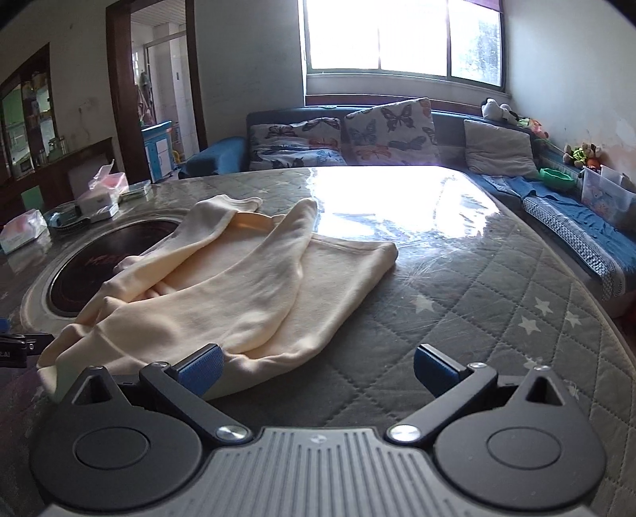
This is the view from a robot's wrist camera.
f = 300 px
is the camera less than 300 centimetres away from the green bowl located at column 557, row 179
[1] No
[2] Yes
[2] Yes

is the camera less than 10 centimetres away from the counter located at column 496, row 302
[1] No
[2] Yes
[1] No

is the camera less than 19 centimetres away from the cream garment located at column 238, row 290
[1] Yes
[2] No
[2] No

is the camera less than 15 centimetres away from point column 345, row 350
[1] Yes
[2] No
[2] No

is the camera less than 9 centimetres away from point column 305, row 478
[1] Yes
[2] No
[1] Yes

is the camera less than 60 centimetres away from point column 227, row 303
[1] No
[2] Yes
[2] Yes

